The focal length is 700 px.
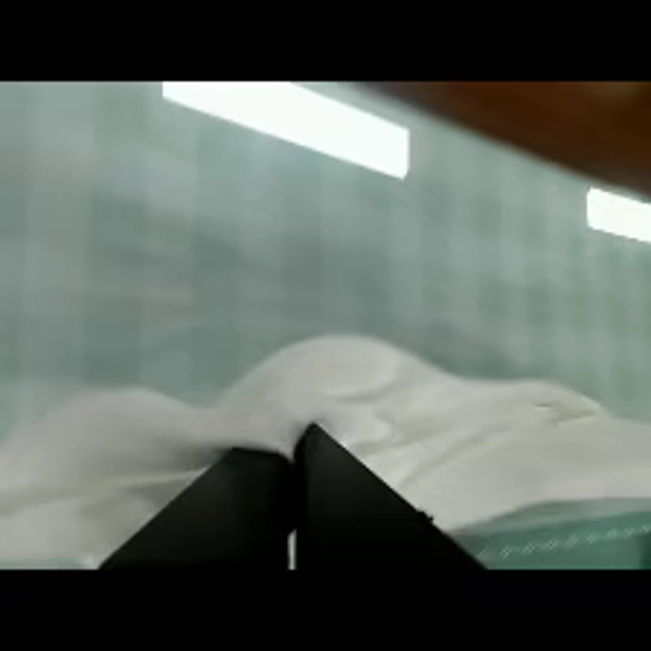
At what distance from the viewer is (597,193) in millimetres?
863

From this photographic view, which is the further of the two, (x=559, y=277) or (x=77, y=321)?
(x=559, y=277)

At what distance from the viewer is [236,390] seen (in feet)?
1.69

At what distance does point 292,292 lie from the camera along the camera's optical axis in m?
0.56

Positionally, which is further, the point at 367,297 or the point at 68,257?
the point at 367,297

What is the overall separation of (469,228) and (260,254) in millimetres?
252

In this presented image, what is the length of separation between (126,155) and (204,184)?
2.46 inches

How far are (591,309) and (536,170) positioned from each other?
0.17m

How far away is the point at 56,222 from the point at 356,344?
25.5 cm

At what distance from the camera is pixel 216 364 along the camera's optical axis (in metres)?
0.51

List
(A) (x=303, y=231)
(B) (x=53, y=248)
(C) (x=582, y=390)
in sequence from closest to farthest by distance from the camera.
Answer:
(B) (x=53, y=248) < (A) (x=303, y=231) < (C) (x=582, y=390)

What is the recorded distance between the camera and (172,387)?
0.49 m

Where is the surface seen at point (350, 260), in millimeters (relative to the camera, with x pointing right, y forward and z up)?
(40, 598, 66)

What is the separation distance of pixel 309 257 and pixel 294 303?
4.3 cm

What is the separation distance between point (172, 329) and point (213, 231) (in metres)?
0.08

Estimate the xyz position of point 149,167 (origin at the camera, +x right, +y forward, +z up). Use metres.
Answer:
(-0.109, 0.497, 0.121)

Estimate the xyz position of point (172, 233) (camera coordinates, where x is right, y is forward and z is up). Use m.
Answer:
(-0.094, 0.504, 0.074)

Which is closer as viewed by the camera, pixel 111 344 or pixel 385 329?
pixel 111 344

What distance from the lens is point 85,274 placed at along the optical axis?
46.4 centimetres

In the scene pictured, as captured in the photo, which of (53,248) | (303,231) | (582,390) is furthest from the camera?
(582,390)

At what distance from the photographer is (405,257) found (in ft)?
2.09

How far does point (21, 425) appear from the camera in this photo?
42.8 cm

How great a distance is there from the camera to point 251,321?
534mm
